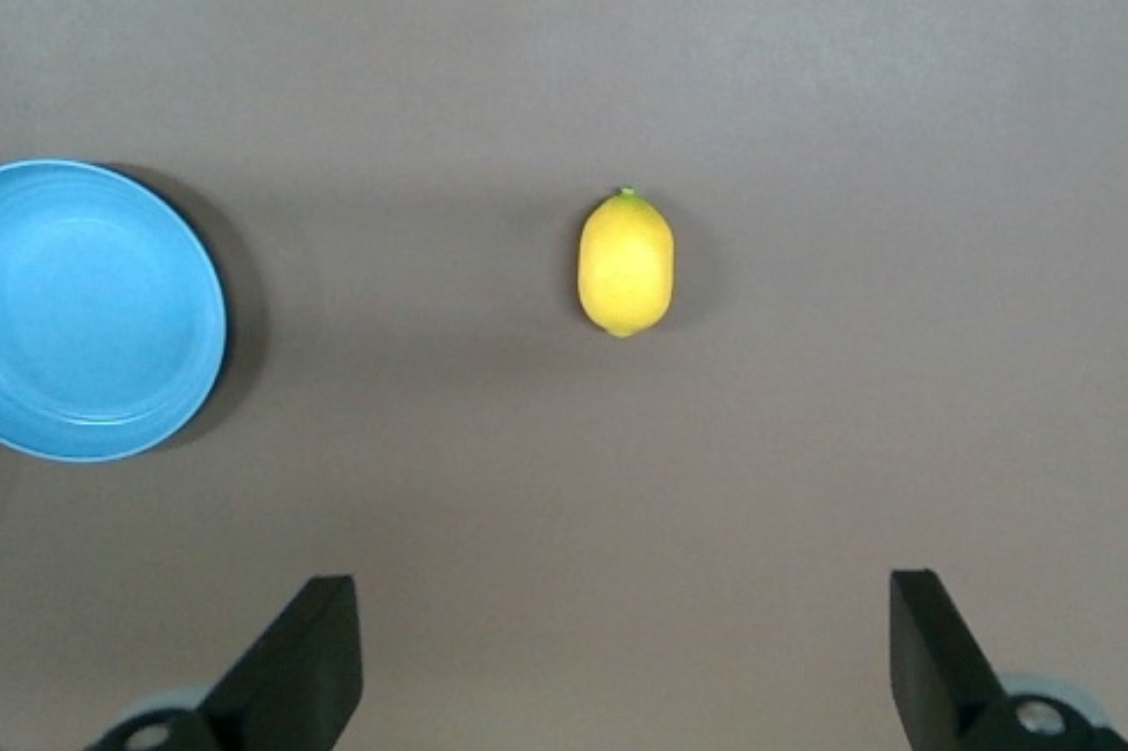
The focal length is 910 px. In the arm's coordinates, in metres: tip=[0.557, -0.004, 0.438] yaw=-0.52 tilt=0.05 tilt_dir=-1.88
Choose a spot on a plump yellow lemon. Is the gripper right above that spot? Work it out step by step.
Plump yellow lemon: at (625, 257)
Going straight down, the gripper lands at: (654, 249)
Error right in the image ~ -0.017 m
Error up in the image ~ -0.004 m
Image right, in the arm's axes = (cos(yaw), sin(yaw)) = (cos(-0.52), sin(-0.52)) = (0.868, -0.497)
Image up, in the arm's axes = (-sin(yaw), cos(yaw)) = (0.497, 0.868)
Move = error right * image right + error up * image up = -0.017 * (0.868, -0.497) + (-0.004) * (0.497, 0.868) = (-0.017, 0.005) m
New position = tip + move = (0.557, -0.004) + (-0.017, 0.005) = (0.540, 0.001) m
Distance to move = sqrt((-0.017)**2 + 0.005**2) = 0.018 m
Lined up (within 0.02 m)? 0.018 < 0.02, so yes
